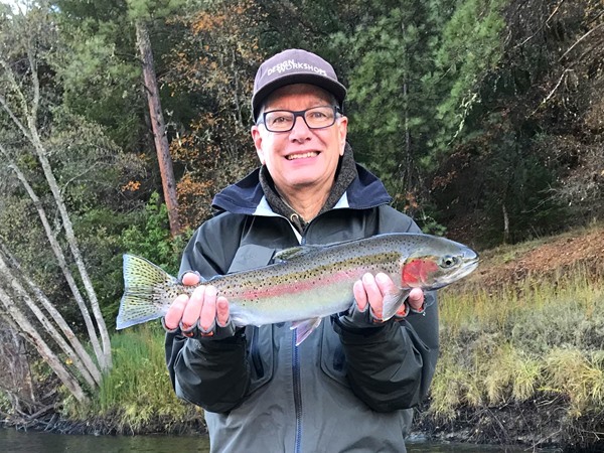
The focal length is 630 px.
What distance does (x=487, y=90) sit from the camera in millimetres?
19703

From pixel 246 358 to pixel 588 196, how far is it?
1648 cm

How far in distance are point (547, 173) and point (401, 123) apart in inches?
226

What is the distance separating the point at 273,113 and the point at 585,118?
1527 centimetres

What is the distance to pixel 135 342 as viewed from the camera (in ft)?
53.7

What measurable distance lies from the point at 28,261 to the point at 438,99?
1261 cm

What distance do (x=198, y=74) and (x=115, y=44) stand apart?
359cm

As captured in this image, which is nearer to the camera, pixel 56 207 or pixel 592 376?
pixel 592 376

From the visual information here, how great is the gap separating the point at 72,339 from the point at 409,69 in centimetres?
1166

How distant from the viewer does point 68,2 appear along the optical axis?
23.9m

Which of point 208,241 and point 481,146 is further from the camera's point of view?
point 481,146

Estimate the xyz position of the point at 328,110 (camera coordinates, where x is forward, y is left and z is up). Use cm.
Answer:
(299, -13, 55)

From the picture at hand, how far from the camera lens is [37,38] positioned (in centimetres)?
1680

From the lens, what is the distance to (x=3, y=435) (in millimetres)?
15664

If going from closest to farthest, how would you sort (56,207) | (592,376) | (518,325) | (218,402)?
(218,402), (592,376), (518,325), (56,207)

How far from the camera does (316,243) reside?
2.97 m

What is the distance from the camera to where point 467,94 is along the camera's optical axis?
1631 centimetres

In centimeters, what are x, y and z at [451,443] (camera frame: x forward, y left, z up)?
(1032, -244, -354)

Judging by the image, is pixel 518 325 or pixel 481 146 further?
pixel 481 146

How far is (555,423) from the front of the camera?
9414mm

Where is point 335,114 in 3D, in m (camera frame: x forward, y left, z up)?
(3.04, -0.16, 0.54)

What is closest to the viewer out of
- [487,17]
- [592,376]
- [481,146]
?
[592,376]

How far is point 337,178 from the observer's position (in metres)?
3.07
